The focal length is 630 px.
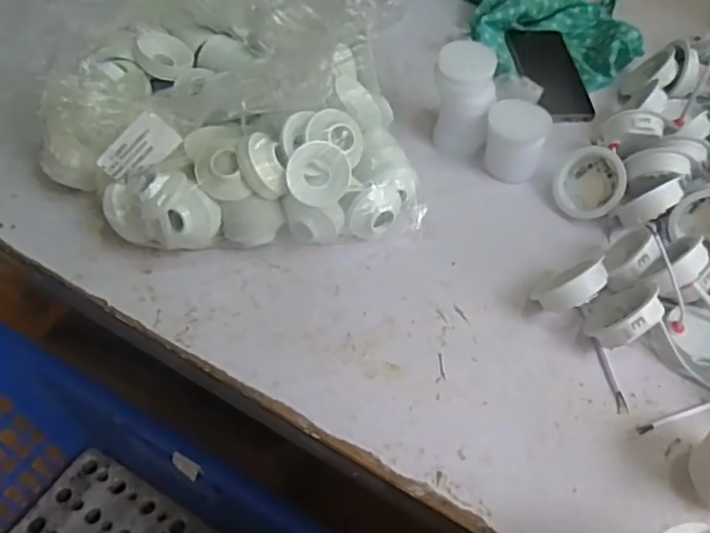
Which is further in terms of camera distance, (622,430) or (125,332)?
(125,332)

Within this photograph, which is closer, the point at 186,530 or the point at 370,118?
the point at 370,118

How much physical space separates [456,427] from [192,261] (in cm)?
29.4

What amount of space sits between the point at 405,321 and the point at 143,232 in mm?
245

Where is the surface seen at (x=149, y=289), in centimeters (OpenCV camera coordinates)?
(-18.6, 2.2, 58.9)

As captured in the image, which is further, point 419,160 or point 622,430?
point 419,160

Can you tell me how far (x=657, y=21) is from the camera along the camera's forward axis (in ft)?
2.81

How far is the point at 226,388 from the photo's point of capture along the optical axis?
1.765ft

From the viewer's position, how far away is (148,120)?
58.4cm

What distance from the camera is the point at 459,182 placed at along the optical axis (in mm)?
673

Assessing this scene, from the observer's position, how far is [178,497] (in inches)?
45.75

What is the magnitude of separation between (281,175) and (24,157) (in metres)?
0.28

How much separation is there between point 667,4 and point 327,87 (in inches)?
23.66

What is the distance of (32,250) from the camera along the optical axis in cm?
61.7

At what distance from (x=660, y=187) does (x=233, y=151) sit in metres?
0.41

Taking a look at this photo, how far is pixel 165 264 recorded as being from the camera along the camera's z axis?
609 mm

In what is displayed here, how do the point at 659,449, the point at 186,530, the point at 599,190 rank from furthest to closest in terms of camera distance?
1. the point at 186,530
2. the point at 599,190
3. the point at 659,449

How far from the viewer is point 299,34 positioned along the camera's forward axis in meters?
0.57

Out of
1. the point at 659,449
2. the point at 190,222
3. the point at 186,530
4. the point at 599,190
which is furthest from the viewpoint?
the point at 186,530

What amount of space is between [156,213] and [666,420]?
1.507 feet

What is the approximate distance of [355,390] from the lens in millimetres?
519

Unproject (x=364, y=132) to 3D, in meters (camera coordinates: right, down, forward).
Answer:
(0.010, -0.129, 0.613)

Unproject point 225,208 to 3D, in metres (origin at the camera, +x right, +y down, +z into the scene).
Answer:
(-0.116, -0.052, 0.585)
